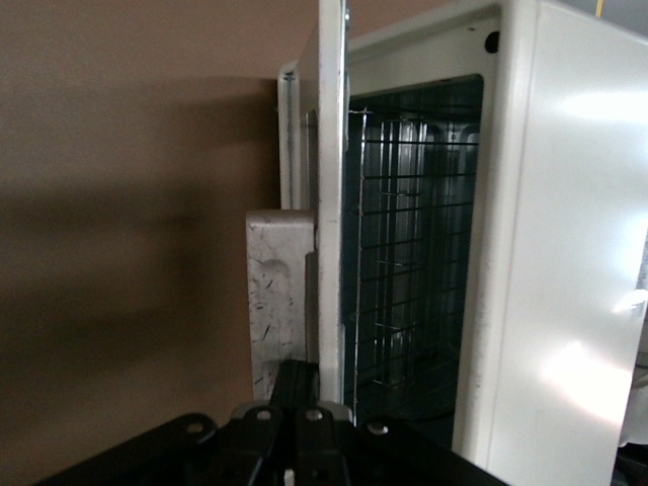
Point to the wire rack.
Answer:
[405, 264]

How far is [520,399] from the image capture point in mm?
191

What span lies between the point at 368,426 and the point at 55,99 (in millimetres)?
252

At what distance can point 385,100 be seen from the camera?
0.730ft

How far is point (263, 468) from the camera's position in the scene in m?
0.090

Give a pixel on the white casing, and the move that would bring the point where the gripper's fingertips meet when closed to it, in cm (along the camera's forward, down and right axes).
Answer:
(567, 253), offset (3.4, -4.8, 12.6)

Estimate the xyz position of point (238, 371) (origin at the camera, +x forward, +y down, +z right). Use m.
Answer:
(0.335, 0.110, -0.078)

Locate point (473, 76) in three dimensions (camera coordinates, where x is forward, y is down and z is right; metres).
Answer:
(0.151, -0.065, 0.056)

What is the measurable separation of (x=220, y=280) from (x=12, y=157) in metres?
0.152

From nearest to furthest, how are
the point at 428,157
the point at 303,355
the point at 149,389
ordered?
the point at 303,355, the point at 149,389, the point at 428,157

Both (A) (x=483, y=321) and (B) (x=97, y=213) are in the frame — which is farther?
(B) (x=97, y=213)

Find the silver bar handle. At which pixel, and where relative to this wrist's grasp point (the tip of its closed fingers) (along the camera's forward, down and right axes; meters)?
(276, 294), offset (-0.004, -0.034, -0.010)

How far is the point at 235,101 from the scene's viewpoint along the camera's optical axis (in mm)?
291

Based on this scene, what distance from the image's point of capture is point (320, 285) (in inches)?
5.05

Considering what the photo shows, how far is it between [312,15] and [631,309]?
320 mm

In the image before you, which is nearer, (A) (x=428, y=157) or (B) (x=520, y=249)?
(B) (x=520, y=249)

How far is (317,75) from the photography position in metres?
0.124

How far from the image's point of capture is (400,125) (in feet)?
1.067

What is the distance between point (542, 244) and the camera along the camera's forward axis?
0.174 m

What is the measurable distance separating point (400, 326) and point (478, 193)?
253 millimetres
